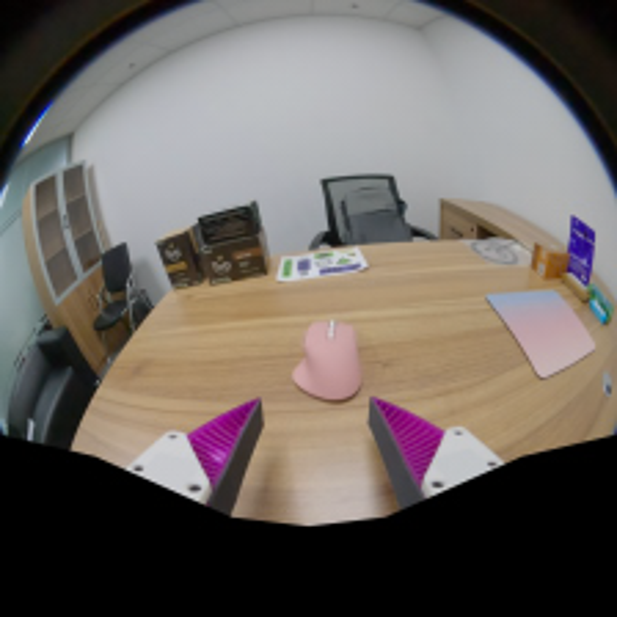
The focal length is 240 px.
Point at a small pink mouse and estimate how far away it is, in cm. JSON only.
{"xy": [329, 370], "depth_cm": 26.3}
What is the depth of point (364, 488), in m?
0.163
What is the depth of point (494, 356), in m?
0.249
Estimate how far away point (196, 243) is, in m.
0.551
